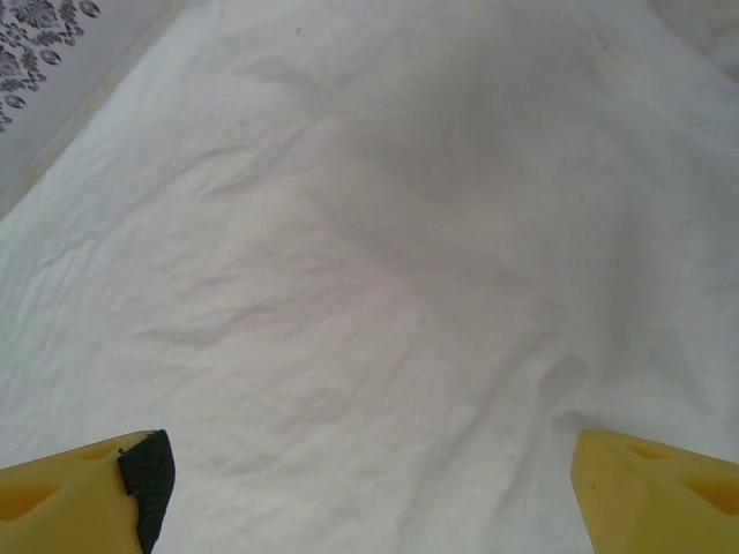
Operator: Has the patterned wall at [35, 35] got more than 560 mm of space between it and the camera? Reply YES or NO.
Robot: NO
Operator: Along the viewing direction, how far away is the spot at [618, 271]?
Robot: 182 mm
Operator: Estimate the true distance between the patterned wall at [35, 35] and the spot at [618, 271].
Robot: 473 mm
